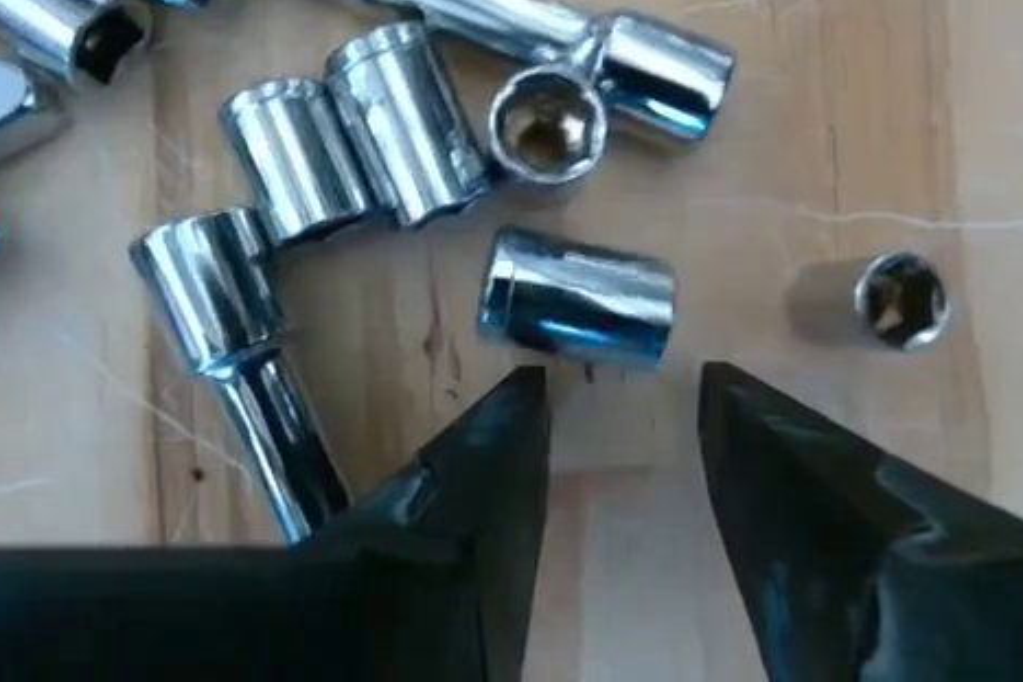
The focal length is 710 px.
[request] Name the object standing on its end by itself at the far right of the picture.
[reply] A metal socket
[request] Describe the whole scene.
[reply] Several shiny metal sockets and other metal tool parts are scattered on a light wooden surface. Two dark, pointed gripper fingers reach in from the bottom, with one socket lying on its side just beyond the gap between them.
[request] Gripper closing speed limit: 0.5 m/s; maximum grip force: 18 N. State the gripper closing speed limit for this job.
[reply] The gripper closing speed limit is 0.5 m/s.
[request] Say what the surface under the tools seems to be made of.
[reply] Wood
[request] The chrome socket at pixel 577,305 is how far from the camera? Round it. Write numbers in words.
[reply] nine centimetres
